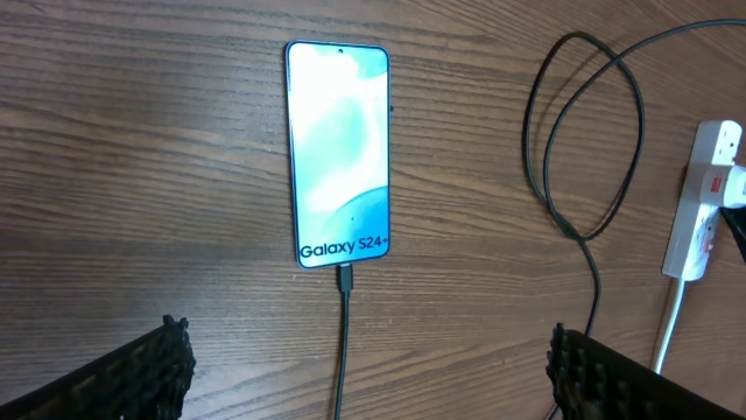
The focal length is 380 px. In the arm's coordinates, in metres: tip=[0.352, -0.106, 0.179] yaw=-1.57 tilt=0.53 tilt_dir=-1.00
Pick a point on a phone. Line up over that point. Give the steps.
Phone: at (338, 71)
Going straight down, the gripper lands at: (252, 214)
Offset right in the image ≈ 0.060 m
Offset up in the image ≈ 0.097 m
Image right, in the arm's axes = (cos(yaw), sin(yaw)) = (cos(-1.57), sin(-1.57)) = (0.001, -1.000)
Image up, in the arm's axes = (-sin(yaw), cos(yaw)) = (1.000, 0.001)
Move = offset right × image right + offset up × image up = 0.060 × (0.001, -1.000) + 0.097 × (1.000, 0.001) = (0.097, -0.060) m
New position = tip + move = (0.352, -0.106) + (0.097, -0.060) = (0.449, -0.166) m
Length of the move = √(0.097² + (-0.060)²) = 0.114 m
Lined up before the move (within 0.02 m)? 0.114 ≥ 0.02, so no
